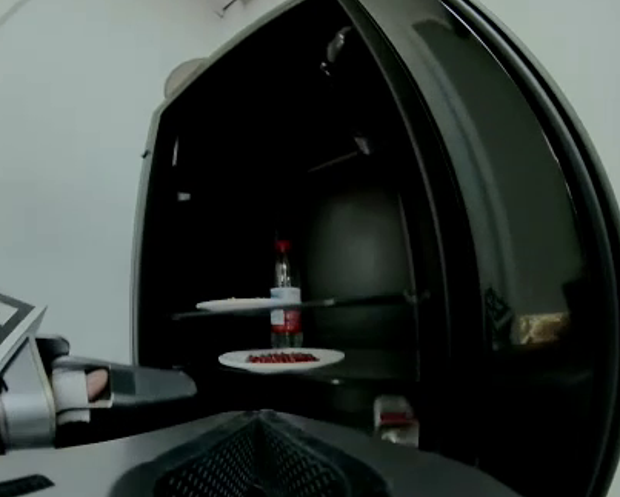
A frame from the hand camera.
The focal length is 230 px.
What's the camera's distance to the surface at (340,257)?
I'd estimate 469 mm.
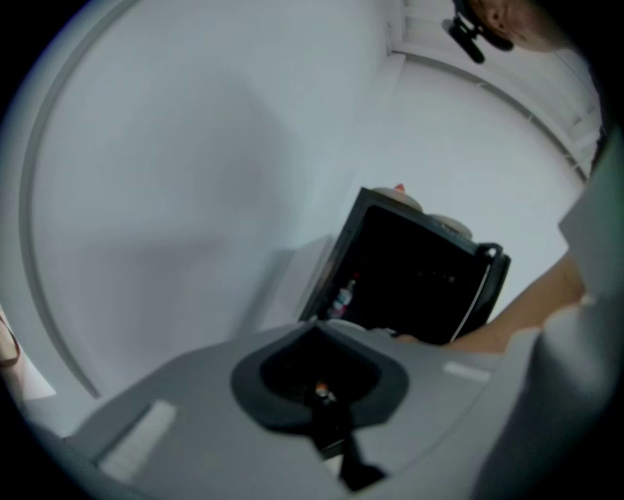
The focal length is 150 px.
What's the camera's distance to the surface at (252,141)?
I'd estimate 320 mm.
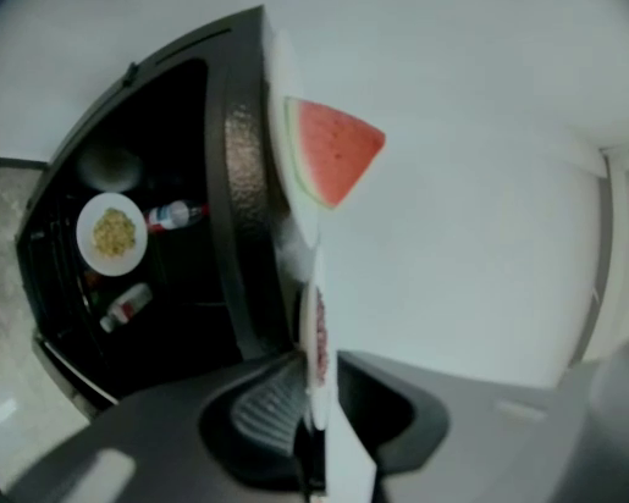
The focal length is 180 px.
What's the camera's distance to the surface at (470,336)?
I'd estimate 517 mm.
